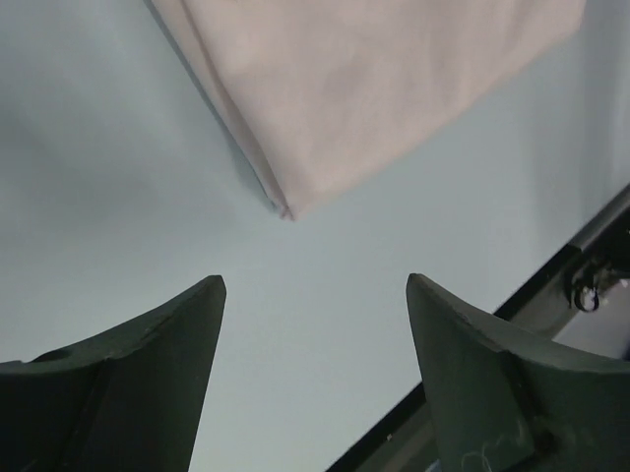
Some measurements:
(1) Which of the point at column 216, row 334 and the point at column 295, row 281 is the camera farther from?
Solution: point at column 295, row 281
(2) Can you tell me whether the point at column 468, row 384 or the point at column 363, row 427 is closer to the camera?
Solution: point at column 468, row 384
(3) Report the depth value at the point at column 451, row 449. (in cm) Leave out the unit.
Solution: 10.3
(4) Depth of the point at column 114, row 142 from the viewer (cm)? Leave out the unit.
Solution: 16.8
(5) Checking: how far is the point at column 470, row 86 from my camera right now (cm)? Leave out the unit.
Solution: 23.1
